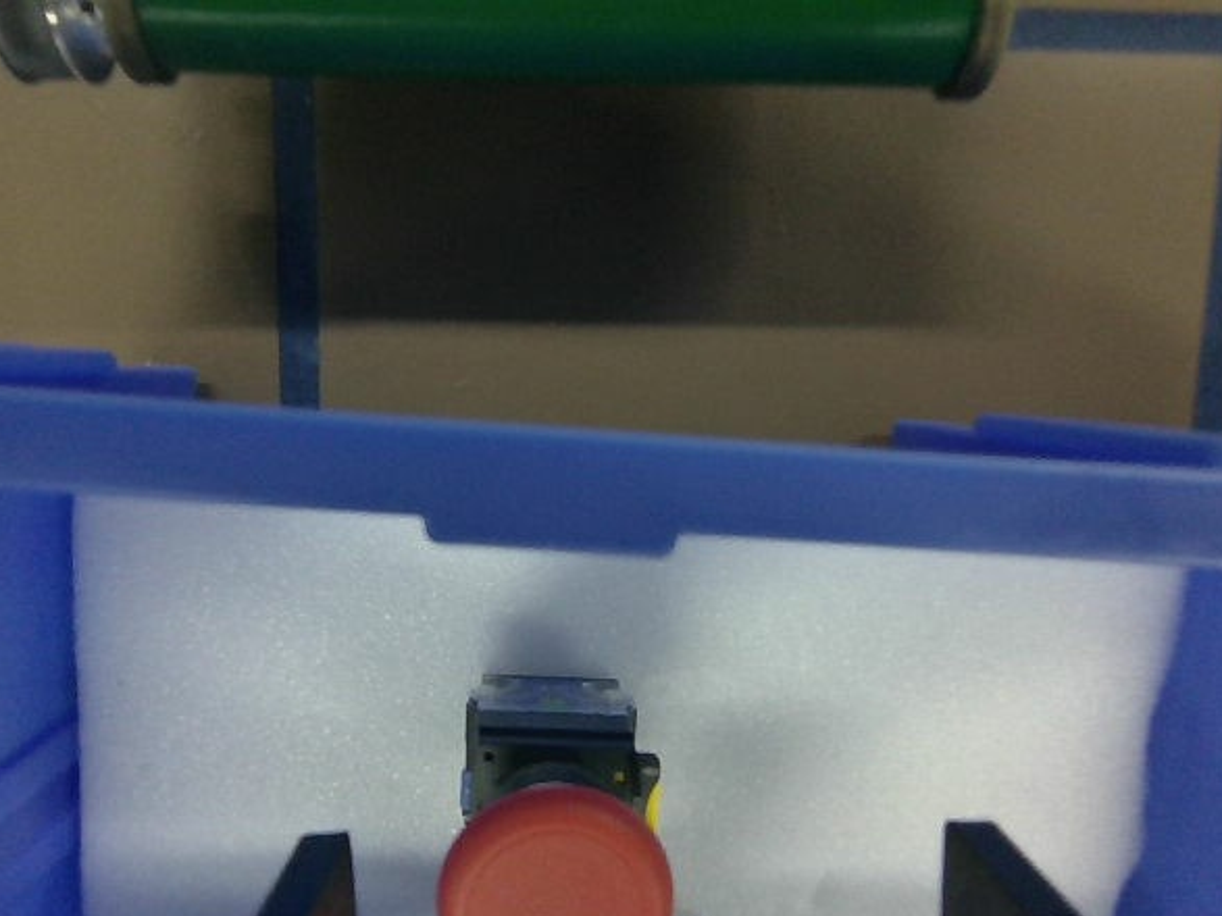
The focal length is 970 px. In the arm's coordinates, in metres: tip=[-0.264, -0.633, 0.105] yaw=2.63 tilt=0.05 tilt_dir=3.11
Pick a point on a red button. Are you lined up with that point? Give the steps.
Red button: at (554, 896)
Going straight down, the gripper lands at: (635, 821)
Gap right in the image: about -0.015 m
Gap up in the image: about -0.013 m
Image right, in the arm's axes = (cos(yaw), sin(yaw)) = (cos(2.63), sin(2.63)) = (-0.872, 0.490)
Image up, in the arm's axes = (-sin(yaw), cos(yaw)) = (-0.490, -0.872)
Move = gap right * image right + gap up * image up = -0.015 * (-0.872, 0.490) + (-0.013) * (-0.490, -0.872) = (0.019, 0.004) m
New position = tip + move = (-0.264, -0.633) + (0.019, 0.004) = (-0.245, -0.629) m
Distance to move = sqrt(0.019^2 + 0.004^2) = 0.019 m
Lined up (within 0.02 m)? 0.019 < 0.02, so yes
